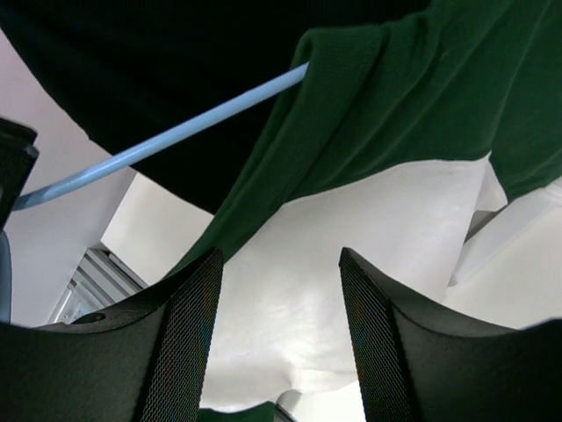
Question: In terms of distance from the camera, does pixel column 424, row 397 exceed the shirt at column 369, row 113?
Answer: Nope

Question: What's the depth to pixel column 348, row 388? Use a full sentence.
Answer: Judging by eye, pixel column 348, row 388 is 43.4cm from the camera.

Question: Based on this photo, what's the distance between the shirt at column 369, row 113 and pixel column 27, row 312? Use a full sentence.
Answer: A straight line from the shirt at column 369, row 113 to pixel column 27, row 312 would be 75.4cm long.

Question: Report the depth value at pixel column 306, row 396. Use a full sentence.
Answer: Measured from the camera, pixel column 306, row 396 is 45.2cm away.

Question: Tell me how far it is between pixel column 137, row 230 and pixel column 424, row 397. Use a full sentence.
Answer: Taking depth into account, pixel column 137, row 230 and pixel column 424, row 397 are 65.7cm apart.

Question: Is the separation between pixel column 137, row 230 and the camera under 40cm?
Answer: Nope

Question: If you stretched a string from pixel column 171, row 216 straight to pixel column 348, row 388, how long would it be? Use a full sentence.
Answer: The real-world distance between pixel column 171, row 216 and pixel column 348, row 388 is approximately 40.2cm.

